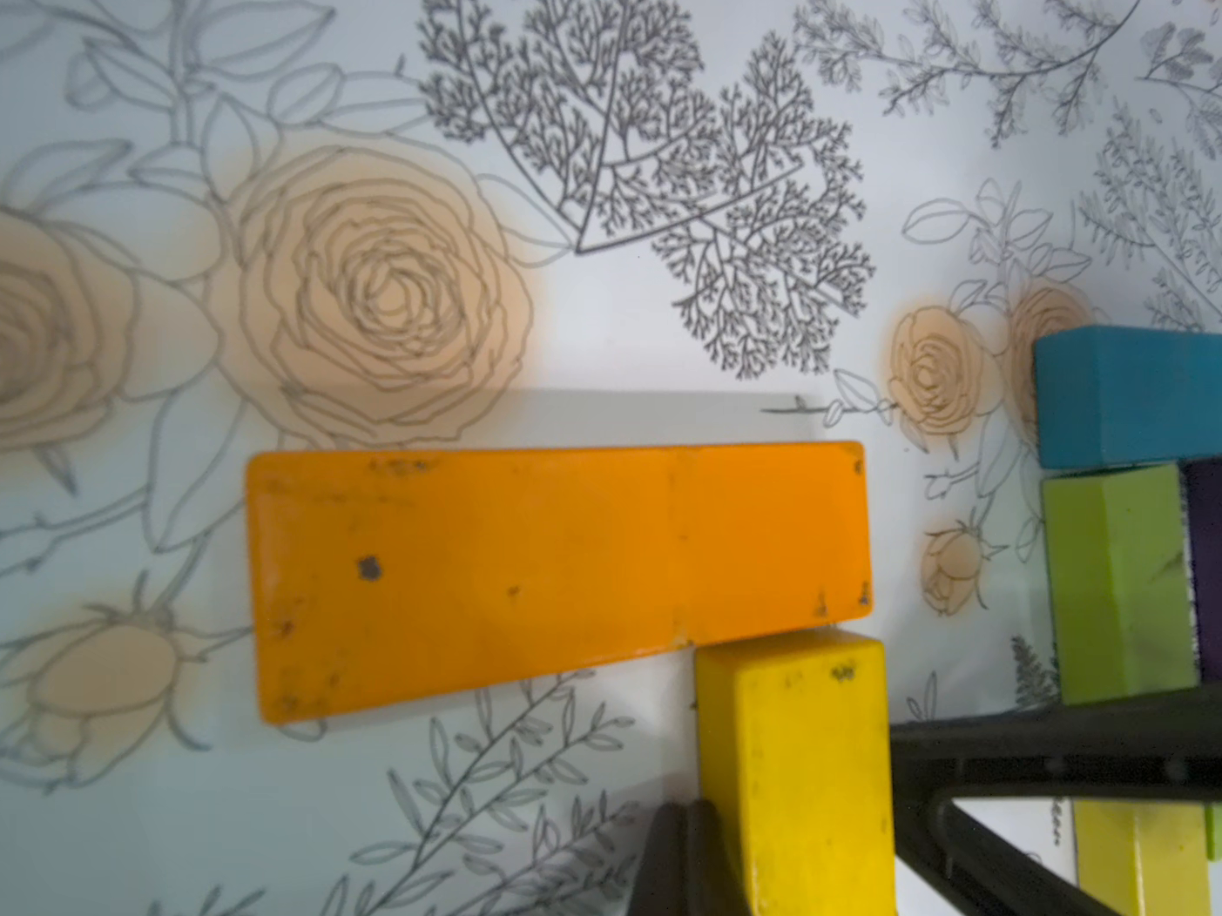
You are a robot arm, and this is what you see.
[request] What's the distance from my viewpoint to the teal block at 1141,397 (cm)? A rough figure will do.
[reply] 13 cm
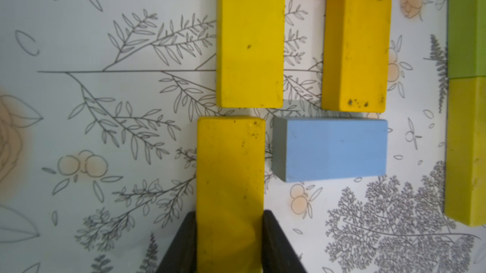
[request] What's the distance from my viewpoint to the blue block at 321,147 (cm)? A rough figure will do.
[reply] 10 cm
